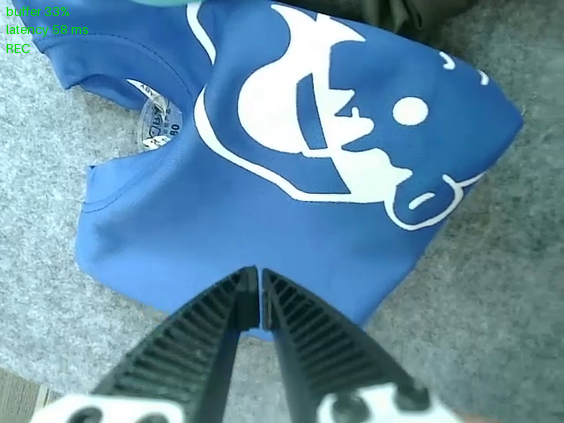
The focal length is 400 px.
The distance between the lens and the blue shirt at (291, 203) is 7 in.
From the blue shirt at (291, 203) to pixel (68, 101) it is 6 in.
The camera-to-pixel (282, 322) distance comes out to 4 in.
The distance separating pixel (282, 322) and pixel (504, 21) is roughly 7 in.
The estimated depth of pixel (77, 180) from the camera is 9 in.
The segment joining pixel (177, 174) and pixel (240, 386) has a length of 6 in.
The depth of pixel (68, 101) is 9 in.
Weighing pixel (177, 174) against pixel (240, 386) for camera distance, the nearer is pixel (177, 174).
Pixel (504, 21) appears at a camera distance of 7 in.
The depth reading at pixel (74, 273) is 10 in.
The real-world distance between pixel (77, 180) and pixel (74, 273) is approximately 2 in.
